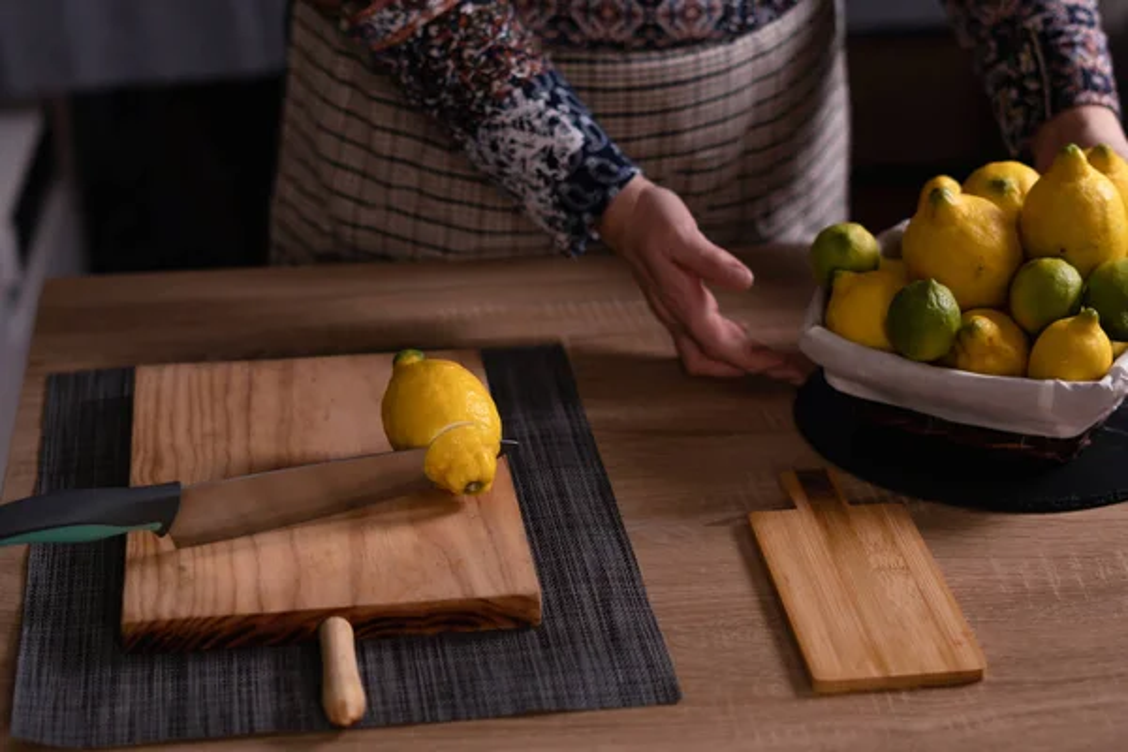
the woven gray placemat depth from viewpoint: 1.4 m
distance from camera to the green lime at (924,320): 1.5 m
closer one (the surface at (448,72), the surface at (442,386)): the surface at (442,386)
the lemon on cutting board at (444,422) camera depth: 1.5 m
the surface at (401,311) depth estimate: 1.9 m
